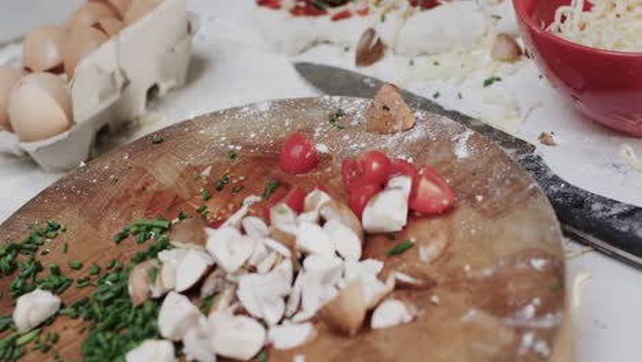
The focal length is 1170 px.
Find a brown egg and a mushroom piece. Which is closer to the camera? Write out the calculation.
Brown egg: at (40, 107), depth ~ 70.7 cm
Mushroom piece: at (388, 207), depth ~ 56.8 cm
Depths: 56.8 < 70.7
Closer to the camera: mushroom piece
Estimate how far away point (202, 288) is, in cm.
56.8
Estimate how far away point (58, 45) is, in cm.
77.7
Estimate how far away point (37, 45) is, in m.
0.776
